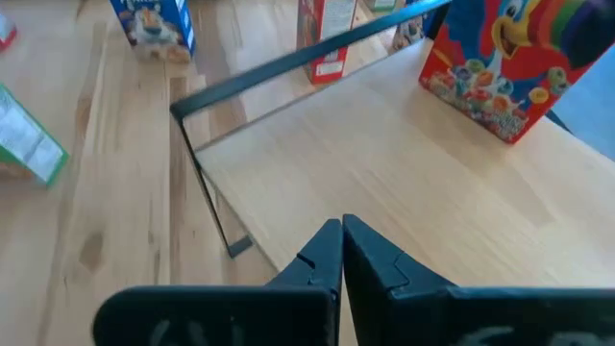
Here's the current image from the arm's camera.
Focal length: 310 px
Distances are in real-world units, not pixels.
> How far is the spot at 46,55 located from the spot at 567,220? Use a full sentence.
The spot at 46,55 and the spot at 567,220 are 0.572 m apart.
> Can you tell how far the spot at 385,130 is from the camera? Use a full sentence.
The depth of the spot at 385,130 is 0.187 m.
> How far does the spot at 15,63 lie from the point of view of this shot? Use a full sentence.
The depth of the spot at 15,63 is 0.394 m.
